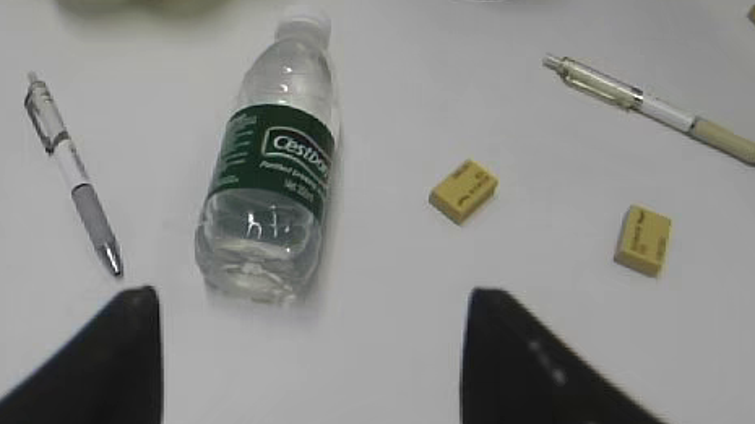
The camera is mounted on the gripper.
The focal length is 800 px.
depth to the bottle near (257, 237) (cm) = 35.8
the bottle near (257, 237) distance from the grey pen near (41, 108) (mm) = 173
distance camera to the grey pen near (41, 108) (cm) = 45.7
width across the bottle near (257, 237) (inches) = 2.1
